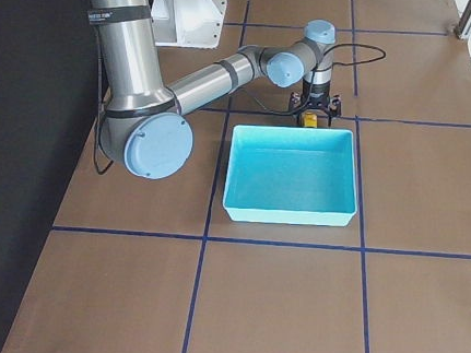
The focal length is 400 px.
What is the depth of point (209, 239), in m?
1.024
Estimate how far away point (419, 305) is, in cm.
93.3
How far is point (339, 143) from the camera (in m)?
1.141
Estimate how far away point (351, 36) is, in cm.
144.8
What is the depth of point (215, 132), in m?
1.210
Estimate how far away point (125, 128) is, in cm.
65.3
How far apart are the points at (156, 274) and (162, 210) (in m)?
0.165
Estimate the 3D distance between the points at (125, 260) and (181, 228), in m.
0.151
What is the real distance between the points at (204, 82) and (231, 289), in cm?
48.9
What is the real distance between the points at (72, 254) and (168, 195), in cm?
26.6
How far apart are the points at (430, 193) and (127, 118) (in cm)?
81.4
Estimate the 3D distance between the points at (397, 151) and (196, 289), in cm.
65.9
